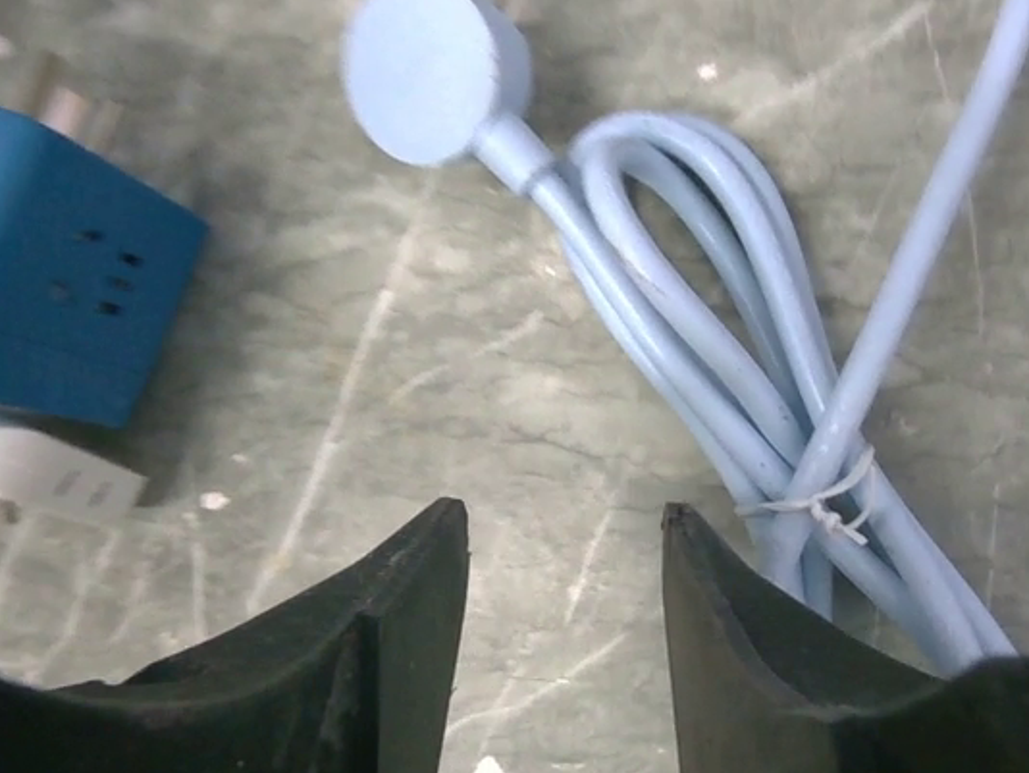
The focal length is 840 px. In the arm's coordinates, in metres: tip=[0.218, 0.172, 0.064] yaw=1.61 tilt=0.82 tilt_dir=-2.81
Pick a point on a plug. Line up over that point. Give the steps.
Plug: at (432, 53)
Going straight down, the gripper lands at: (636, 469)
Offset right in the image ≈ -0.032 m
Offset up in the image ≈ 0.087 m
Image right, in the arm's axes = (cos(yaw), sin(yaw)) = (cos(1.61), sin(1.61)) = (-0.039, 0.999)
Image up, in the arm's axes = (-sin(yaw), cos(yaw)) = (-0.999, -0.039)
Move = offset right · image right + offset up · image up = -0.032 · (-0.039, 0.999) + 0.087 · (-0.999, -0.039) = (-0.086, -0.035) m
New position = tip + move = (0.218, 0.172) + (-0.086, -0.035) = (0.132, 0.137) m
Length of the move = √((-0.086)² + (-0.035)²) = 0.093 m
Lined up before moving (within 0.02 m)? 0.093 ≥ 0.02, so no
